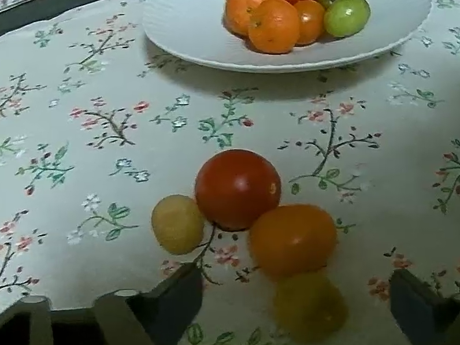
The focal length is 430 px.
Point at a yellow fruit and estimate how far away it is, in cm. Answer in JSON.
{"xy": [177, 221], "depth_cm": 18.7}
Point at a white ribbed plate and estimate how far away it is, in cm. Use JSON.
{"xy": [184, 10], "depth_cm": 30.5}
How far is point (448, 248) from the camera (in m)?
0.193
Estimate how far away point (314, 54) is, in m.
0.281
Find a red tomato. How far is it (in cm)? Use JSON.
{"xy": [238, 184], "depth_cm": 18.6}
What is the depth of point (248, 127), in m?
0.247
